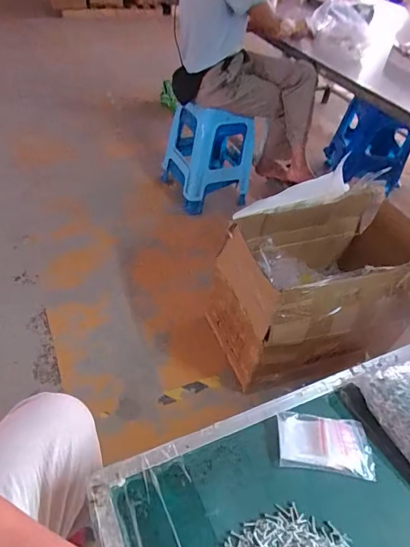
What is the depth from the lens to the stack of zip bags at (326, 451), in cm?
52.7
